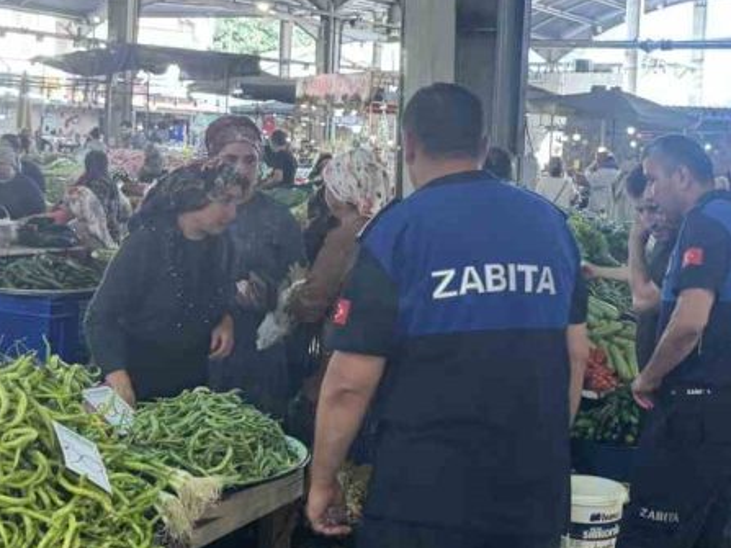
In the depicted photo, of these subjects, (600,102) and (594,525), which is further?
(600,102)

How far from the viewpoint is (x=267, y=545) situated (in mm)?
3556

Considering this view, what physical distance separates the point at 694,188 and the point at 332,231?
4.80 feet

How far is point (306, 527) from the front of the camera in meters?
3.69

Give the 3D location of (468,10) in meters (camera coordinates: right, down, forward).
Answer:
(0.43, -1.11, 4.60)

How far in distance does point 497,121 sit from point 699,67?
3807cm

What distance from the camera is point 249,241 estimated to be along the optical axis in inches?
203

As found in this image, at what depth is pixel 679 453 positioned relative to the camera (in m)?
3.51

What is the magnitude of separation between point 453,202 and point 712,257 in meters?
1.32

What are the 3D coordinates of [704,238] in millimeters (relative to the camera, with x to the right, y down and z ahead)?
(1118, -117, 3574)

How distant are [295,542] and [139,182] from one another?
34.1 feet

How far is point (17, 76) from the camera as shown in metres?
23.0

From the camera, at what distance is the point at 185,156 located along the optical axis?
20740mm

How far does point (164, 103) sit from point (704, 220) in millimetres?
40032

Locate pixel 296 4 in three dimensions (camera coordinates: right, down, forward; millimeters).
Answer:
(-1830, -7309, 30059)

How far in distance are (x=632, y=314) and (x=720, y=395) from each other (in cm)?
287

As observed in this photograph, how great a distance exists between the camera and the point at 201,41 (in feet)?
170

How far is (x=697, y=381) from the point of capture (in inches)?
140

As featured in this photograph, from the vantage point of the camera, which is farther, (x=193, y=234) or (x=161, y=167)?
(x=161, y=167)

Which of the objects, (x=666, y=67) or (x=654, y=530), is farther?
(x=666, y=67)

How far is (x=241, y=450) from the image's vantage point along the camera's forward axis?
11.3ft

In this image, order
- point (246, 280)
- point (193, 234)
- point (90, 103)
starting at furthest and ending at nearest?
point (90, 103) > point (246, 280) > point (193, 234)

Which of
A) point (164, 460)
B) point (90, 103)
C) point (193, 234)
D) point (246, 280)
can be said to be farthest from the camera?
point (90, 103)
